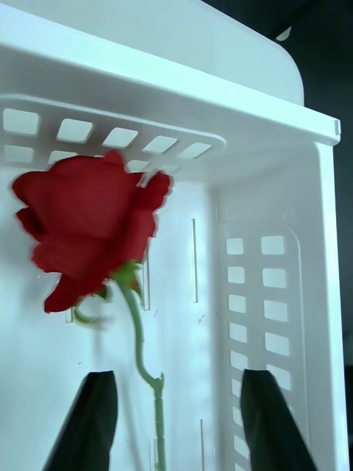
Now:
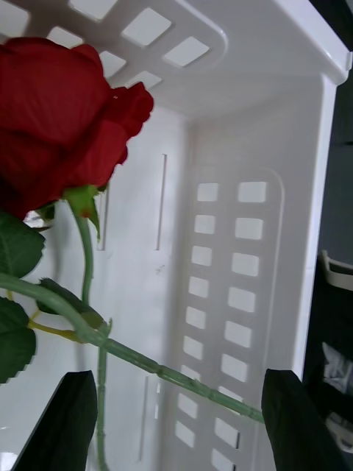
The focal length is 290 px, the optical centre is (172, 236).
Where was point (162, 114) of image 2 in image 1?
[186, 186]
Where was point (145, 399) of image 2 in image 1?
[202, 442]
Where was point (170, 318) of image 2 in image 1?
[216, 362]
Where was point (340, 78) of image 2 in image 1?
[333, 141]
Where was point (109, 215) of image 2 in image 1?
[151, 279]
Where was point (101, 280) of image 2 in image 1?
[151, 335]
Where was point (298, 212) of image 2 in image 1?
[315, 262]
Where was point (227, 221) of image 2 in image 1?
[255, 271]
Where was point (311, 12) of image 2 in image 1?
[289, 107]
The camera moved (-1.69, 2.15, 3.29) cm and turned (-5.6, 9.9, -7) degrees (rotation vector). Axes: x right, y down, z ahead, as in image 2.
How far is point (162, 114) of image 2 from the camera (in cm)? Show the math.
Match in image 1: (186, 186)
Lens distortion: small
With the camera's turn undone = (186, 186) rotated by (5.6, -9.9, 7) degrees = (143, 155)
Disparity in y = 155 - 114 = 41 px
Pixels from centre = 155 - 236 = -81 px
Depth = (focal length * move down - pixels from centre * move ahead) / disparity = (290 * 2.15 - (-81) * 3.29) / 41 = (623.5 - (-266.49)) / 41 = 889.99 / 41 = 21.7 cm
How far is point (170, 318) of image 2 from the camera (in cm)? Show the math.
Match in image 1: (216, 362)
Lens distortion: small
With the camera's turn undone = (216, 362) rotated by (5.6, -9.9, 7) degrees = (152, 330)
Disparity in x = 152 - 170 = -18 px
Pixels from centre = 152 - 172 = -20 px
Depth = (focal length * move right - pixels from centre * move ahead) / disparity = (290 * (-1.69) - (-20) * 3.29) / (-18) = (-490.1 - (-65.8)) / (-18) = -424.3 / (-18) = 23.6 cm
